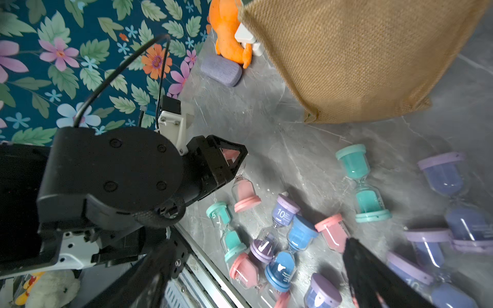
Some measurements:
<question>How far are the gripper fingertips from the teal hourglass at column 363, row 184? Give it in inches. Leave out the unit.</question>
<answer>9.1</answer>
